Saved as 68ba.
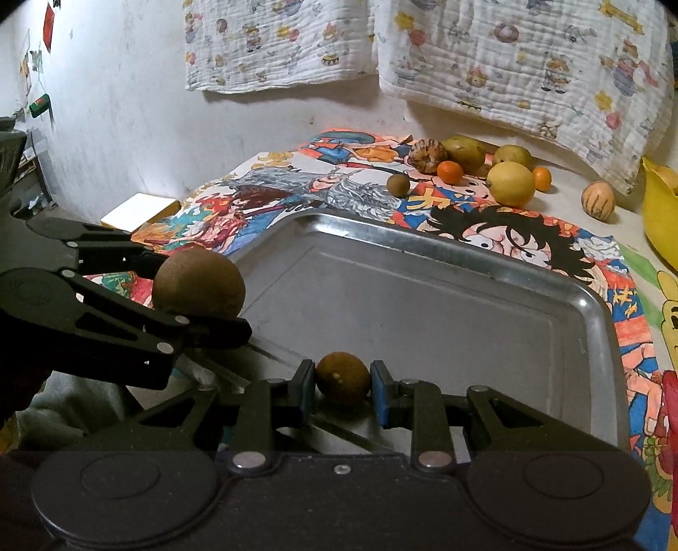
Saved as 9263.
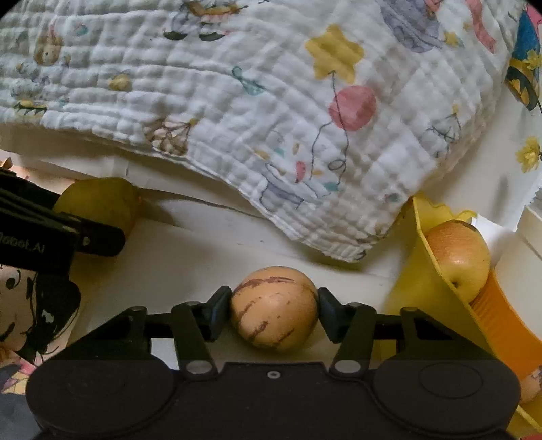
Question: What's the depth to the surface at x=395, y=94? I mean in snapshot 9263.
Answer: 10.6 centimeters

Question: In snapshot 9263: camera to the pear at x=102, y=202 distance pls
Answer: 13.3 centimeters

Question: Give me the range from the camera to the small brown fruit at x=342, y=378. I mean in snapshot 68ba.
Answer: 13.6 centimeters

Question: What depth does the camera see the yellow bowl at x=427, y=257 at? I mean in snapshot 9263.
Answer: 11.1 centimeters

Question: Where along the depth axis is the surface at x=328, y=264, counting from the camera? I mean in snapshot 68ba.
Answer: 26.2 centimeters

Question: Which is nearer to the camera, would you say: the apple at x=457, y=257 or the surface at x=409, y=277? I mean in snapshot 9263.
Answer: the apple at x=457, y=257

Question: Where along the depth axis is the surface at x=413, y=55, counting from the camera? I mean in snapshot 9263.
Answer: 9.1 centimeters

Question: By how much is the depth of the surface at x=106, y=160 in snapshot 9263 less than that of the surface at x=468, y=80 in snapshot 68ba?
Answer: 20.4 centimeters

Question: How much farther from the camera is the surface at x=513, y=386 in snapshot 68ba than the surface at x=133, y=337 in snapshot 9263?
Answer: 10.4 centimeters

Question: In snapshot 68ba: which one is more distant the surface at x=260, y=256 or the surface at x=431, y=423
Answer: the surface at x=260, y=256

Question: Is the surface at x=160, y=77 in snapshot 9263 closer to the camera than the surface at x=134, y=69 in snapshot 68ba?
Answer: yes

